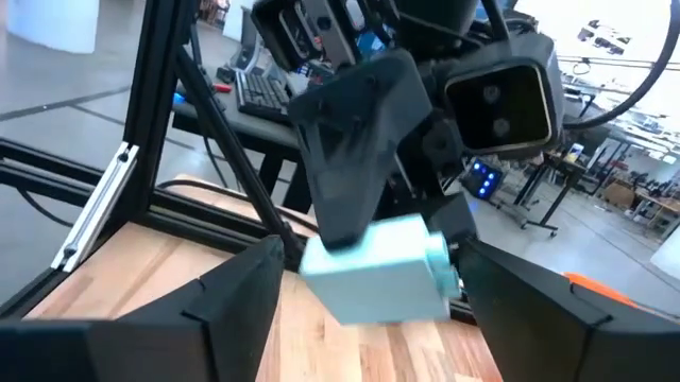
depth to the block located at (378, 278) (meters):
0.100
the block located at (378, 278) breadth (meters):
0.043
